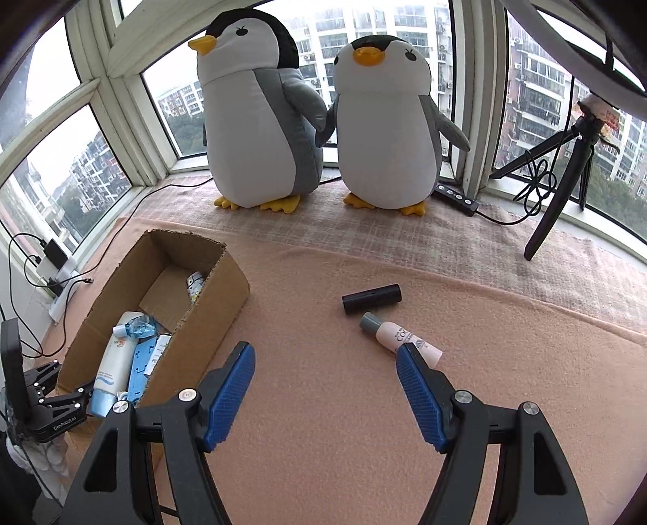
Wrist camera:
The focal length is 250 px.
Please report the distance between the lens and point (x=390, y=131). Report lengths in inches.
Approx. 8.3 inches

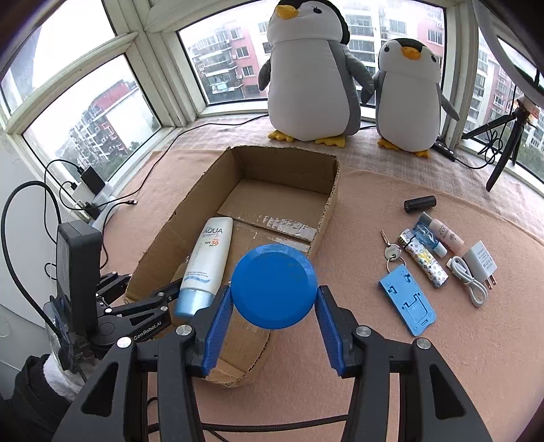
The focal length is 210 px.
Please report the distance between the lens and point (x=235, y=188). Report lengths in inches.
Approx. 12.4 inches

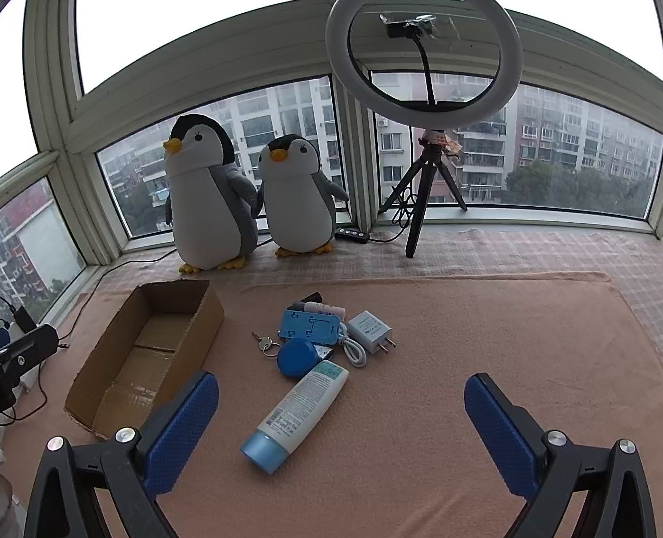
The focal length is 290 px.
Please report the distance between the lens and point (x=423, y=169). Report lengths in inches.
Approx. 17.7 inches

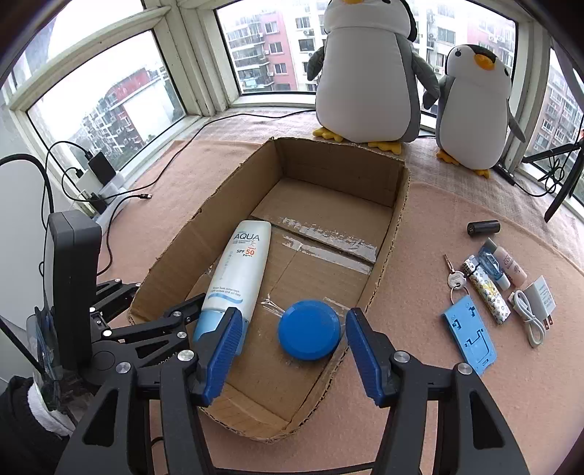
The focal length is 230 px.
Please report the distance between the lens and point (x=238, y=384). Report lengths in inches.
Approx. 6.6 inches

